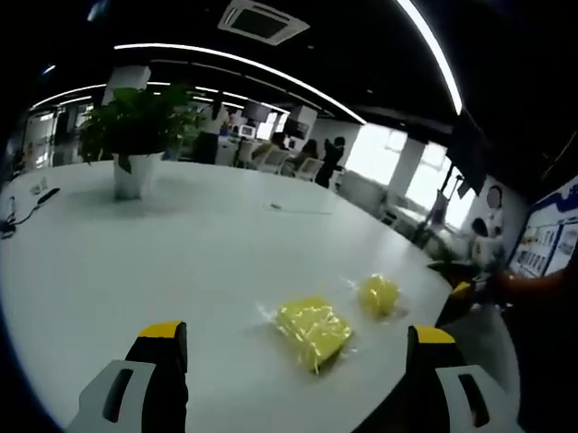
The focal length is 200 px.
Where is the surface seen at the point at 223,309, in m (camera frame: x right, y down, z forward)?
(-0.090, 0.123, 0.233)

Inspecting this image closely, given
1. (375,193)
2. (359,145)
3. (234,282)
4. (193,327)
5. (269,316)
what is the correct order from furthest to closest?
(359,145) → (375,193) → (234,282) → (269,316) → (193,327)

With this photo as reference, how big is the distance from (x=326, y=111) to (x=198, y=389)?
6927mm

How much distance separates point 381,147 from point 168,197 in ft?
19.002

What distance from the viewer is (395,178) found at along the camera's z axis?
469.5cm

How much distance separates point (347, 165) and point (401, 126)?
2.168 m

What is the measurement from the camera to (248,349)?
0.616 feet

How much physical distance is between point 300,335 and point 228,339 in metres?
0.088

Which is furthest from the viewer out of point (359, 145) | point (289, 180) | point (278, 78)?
point (359, 145)

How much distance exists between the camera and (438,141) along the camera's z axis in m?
3.742

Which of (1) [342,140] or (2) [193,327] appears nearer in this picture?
(2) [193,327]

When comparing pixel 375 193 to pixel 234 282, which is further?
pixel 375 193

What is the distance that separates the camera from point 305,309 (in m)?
0.229

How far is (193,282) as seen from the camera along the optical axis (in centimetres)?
25.6

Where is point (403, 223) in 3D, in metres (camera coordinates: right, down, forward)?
(1.427, 0.061, 2.151)

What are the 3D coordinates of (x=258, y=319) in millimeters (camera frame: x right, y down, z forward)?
(-43, 138, 237)

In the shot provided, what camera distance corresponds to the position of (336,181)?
4957 mm

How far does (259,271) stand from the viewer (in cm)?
33.6

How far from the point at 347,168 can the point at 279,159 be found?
3.602 metres

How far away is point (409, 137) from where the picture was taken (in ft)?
14.212

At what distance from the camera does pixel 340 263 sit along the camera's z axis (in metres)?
0.459

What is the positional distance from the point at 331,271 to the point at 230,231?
0.795ft

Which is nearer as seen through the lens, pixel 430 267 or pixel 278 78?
pixel 430 267
